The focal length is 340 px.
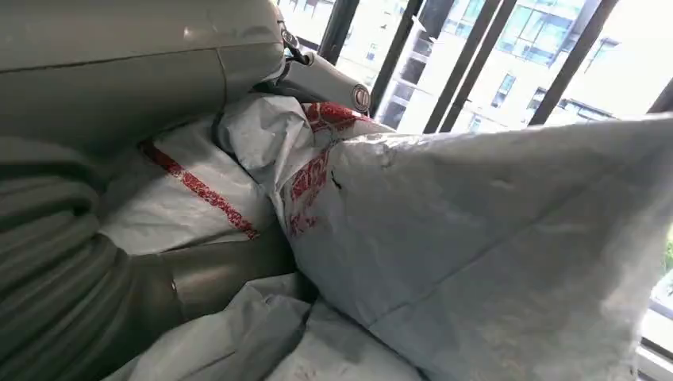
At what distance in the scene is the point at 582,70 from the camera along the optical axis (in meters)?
2.475

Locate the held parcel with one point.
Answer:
[477,255]

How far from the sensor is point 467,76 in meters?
2.795

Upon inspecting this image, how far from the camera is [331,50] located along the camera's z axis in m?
3.246

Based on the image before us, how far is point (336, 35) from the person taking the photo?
321.1cm

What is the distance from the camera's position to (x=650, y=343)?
2388 mm

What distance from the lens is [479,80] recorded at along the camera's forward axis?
2774 mm
